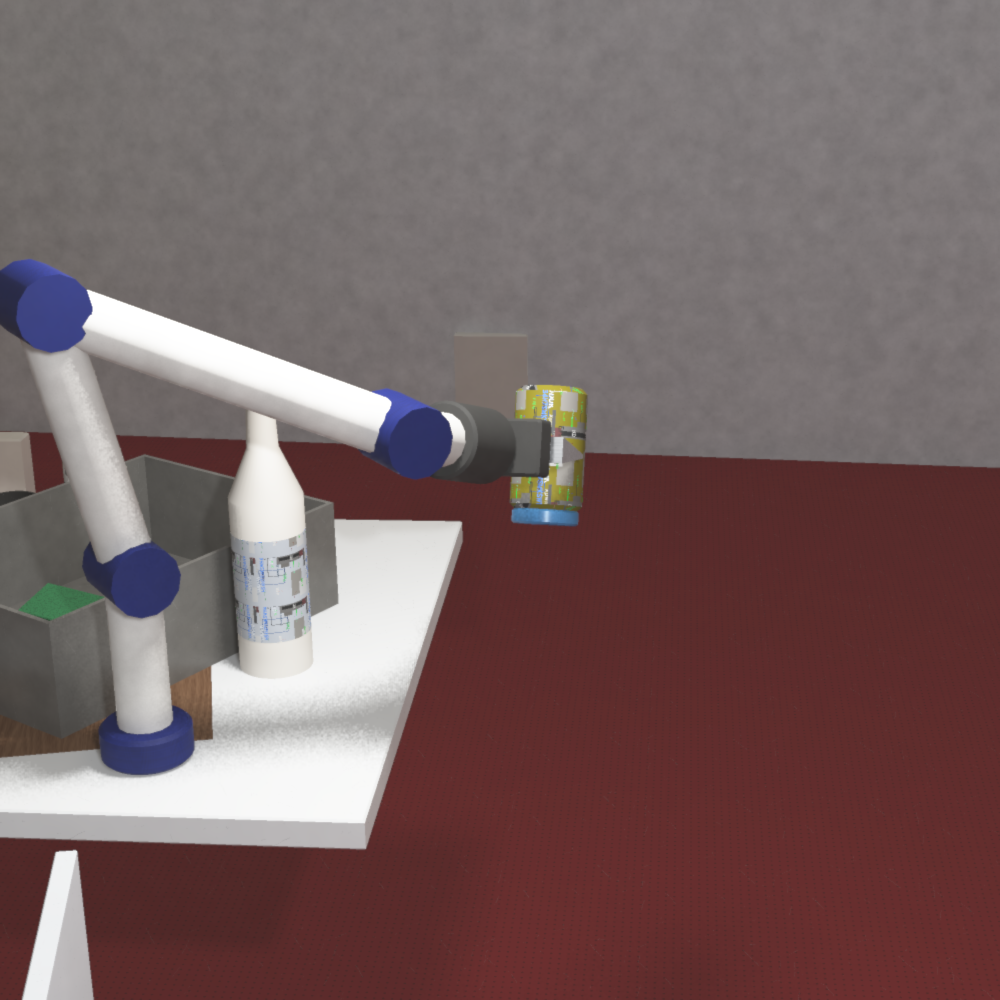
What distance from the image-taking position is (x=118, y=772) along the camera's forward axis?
1.735 meters

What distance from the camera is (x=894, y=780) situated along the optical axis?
133.52 inches

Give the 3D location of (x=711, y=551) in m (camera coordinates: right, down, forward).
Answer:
(0.503, 0.123, 4.463)

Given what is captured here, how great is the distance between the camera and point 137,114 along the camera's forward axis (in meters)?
5.071

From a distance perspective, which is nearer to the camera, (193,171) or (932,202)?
(932,202)

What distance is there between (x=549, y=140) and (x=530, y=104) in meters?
0.105

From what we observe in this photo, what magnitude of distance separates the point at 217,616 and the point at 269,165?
3292 mm

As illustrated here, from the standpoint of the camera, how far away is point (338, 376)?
522.8cm

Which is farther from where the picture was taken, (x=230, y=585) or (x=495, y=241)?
(x=495, y=241)

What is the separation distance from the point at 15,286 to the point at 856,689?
8.268ft

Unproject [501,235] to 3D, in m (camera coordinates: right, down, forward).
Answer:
(0.004, -0.707, 5.009)

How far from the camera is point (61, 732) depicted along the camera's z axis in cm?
179.8

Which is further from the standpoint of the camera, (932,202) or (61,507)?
(932,202)

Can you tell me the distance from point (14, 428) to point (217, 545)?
345.6cm

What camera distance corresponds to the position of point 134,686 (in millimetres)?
1713

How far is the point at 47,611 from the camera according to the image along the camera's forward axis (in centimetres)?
191.5

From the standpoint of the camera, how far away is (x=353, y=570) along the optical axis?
2192 millimetres
